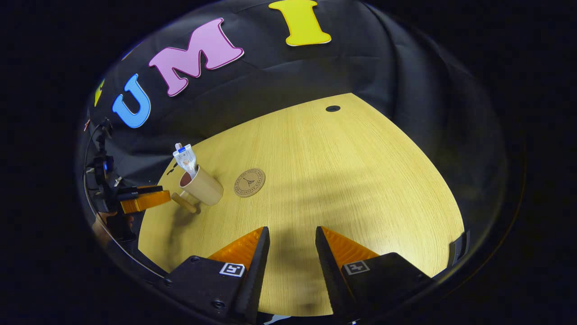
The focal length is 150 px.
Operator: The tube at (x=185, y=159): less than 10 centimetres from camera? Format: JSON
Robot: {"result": false}
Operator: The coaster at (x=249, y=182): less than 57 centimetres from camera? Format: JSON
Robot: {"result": true}
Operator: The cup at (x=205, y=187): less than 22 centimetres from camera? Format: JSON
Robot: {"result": false}
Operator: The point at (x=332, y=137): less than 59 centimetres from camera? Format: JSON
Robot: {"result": true}
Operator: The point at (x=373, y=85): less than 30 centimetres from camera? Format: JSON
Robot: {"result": false}
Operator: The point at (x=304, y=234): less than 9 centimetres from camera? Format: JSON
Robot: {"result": false}
